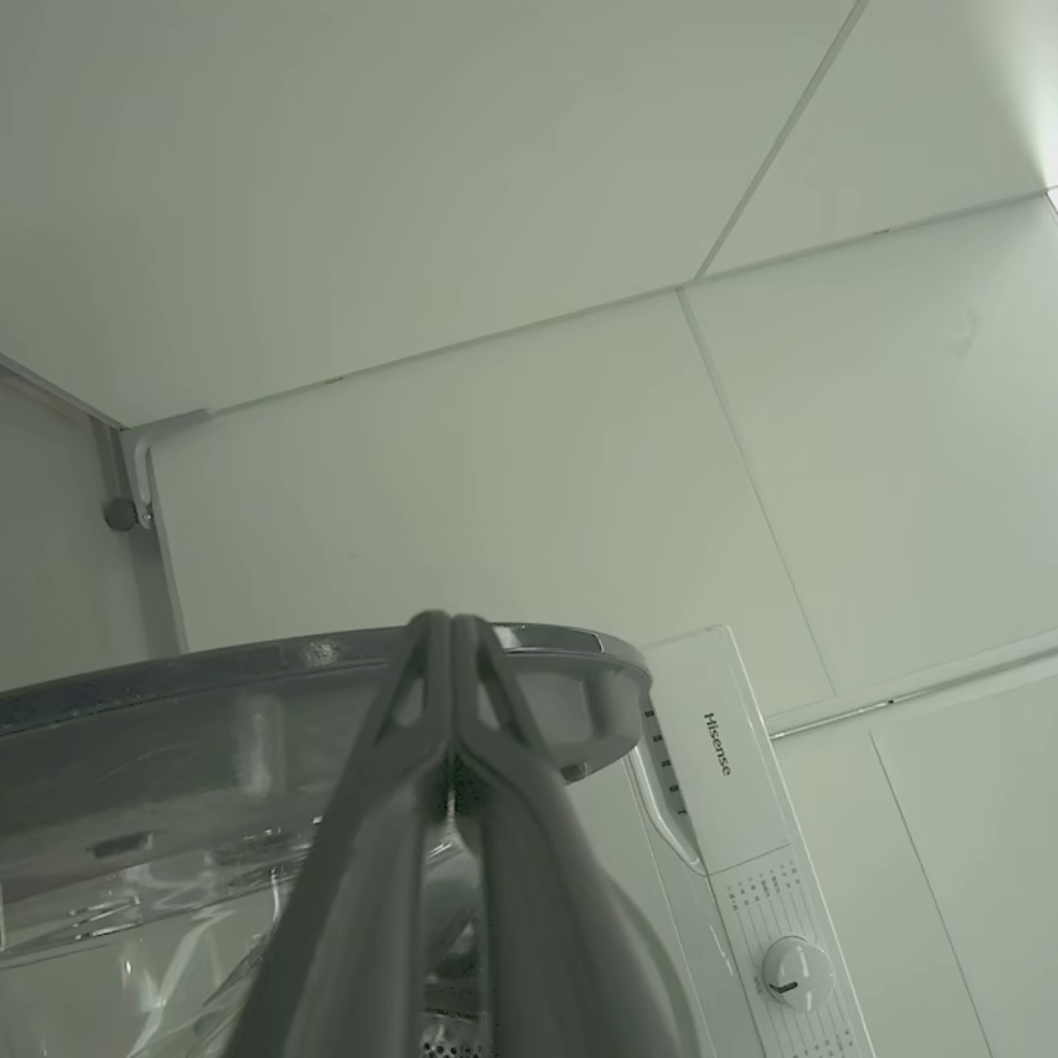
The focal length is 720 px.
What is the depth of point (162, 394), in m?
1.146
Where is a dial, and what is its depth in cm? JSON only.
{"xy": [795, 970], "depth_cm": 54.5}
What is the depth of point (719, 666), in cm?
61.4
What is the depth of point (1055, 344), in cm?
120.8
